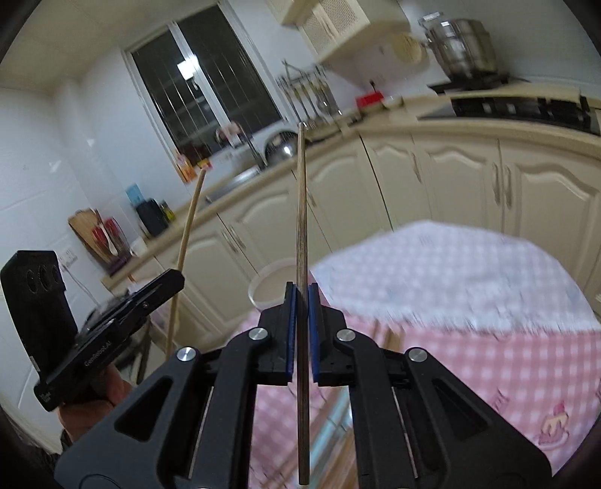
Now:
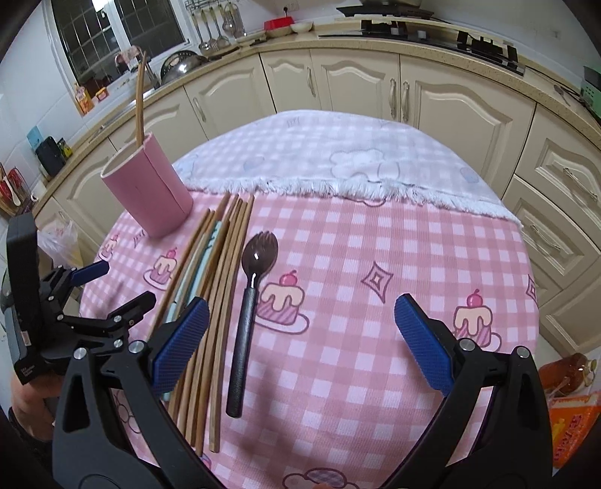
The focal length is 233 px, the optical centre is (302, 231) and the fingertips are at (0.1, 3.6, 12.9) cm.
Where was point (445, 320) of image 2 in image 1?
[536, 428]
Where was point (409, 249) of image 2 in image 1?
[524, 375]
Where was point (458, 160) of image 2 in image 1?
[565, 275]
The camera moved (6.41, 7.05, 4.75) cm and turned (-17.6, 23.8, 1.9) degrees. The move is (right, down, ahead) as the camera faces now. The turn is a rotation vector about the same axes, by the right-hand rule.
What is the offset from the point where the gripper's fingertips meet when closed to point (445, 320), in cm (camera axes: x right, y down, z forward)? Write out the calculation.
Match in image 1: (536, 428)
Lens distortion: too large to triangulate
Depth by eye ≈ 13.7 cm
Right of the camera ≈ 10.4 cm
Down from the camera ≈ 6.5 cm
From the fingertips = (right, down, depth) - fingertips = (10.4, 6.5, 13.7) - (0.1, 3.6, 12.9) = (10.3, 2.9, 0.8) cm
If I closed now, would that point be between the fingertips? no
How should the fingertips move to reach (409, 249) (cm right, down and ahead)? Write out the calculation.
Match in image 1: (524, 375)
Lens distortion: too large to triangulate
Depth by eye ≈ 18.0 cm
Right of the camera ≈ 9.0 cm
Down from the camera ≈ 1.5 cm
From the fingertips = (right, down, depth) - fingertips = (9.0, 1.5, 18.0) - (0.1, 3.6, 12.9) = (8.9, -2.1, 5.1) cm
If I closed now, would that point be between the fingertips? no
